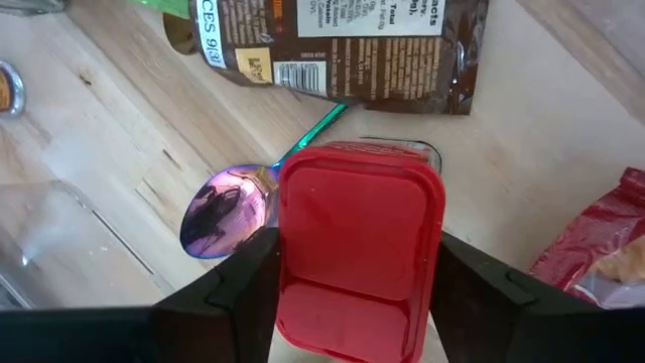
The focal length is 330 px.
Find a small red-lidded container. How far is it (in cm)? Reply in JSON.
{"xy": [364, 197], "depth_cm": 8.6}
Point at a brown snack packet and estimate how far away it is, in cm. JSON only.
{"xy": [379, 53], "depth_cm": 14.3}
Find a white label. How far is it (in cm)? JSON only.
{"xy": [330, 18], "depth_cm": 13.7}
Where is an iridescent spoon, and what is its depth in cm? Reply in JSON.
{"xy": [234, 205], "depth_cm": 17.3}
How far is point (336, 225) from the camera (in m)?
0.09
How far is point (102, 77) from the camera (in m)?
0.20
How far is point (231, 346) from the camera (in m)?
0.06
